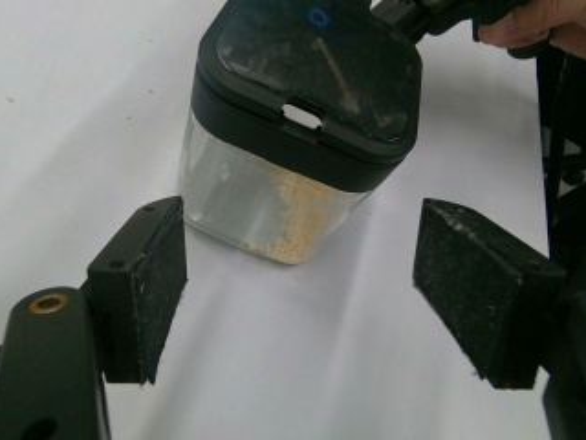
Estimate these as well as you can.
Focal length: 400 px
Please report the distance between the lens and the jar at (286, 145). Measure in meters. 0.124 m, roughly.
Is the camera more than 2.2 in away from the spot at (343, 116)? Yes
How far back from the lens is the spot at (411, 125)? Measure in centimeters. Estimated at 13.3 cm.
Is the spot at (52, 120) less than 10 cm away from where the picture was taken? No
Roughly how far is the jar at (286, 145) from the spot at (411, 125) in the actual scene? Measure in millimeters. That's roughly 42 mm.
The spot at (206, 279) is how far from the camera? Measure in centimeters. Looks like 17.2 cm.
